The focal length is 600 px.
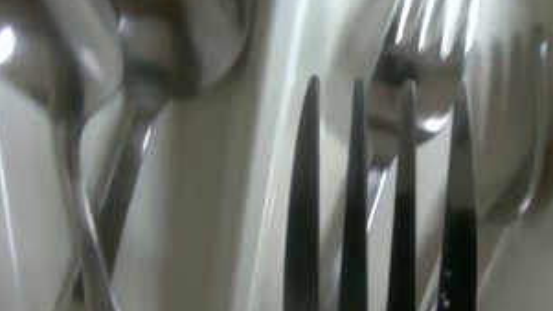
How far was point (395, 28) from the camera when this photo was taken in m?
0.173

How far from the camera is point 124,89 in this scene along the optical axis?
190 millimetres

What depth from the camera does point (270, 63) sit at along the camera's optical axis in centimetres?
13.9

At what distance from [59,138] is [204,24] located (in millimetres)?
71

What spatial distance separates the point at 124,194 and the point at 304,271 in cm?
13.1

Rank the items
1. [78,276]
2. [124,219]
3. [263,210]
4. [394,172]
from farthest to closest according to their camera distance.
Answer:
[78,276]
[124,219]
[394,172]
[263,210]

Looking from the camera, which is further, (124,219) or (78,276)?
(78,276)

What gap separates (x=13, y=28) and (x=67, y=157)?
50 mm

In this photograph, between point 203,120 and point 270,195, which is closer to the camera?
point 270,195

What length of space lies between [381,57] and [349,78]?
0.013 metres

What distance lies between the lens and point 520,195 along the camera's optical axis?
197mm

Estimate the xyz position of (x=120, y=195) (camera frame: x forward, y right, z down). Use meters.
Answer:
(0.213, -0.052, 0.014)

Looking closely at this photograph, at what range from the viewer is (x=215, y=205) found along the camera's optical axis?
21.5 centimetres

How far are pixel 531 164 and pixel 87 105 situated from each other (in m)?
0.143

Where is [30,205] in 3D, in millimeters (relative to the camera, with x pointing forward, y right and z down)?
(225, -85, 18)

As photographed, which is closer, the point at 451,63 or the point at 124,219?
the point at 451,63

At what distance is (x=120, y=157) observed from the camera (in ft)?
0.673

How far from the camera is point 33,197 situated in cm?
22.4

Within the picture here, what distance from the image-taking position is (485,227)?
21.2cm

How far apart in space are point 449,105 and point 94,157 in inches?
4.58

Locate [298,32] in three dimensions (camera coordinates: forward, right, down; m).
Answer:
(0.136, 0.005, -0.028)

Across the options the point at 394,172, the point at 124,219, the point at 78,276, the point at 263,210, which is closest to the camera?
the point at 263,210

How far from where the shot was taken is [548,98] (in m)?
0.182
